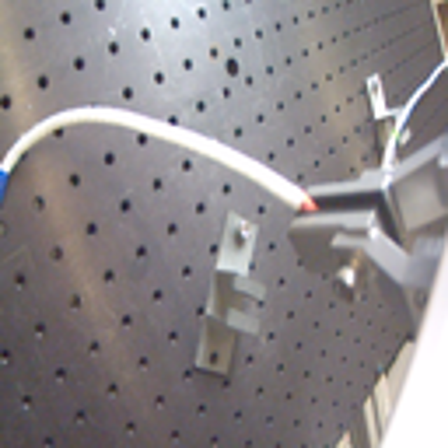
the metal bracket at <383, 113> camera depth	387mm
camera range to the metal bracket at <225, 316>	241mm
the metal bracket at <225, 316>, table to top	29mm
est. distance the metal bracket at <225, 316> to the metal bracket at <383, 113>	271mm
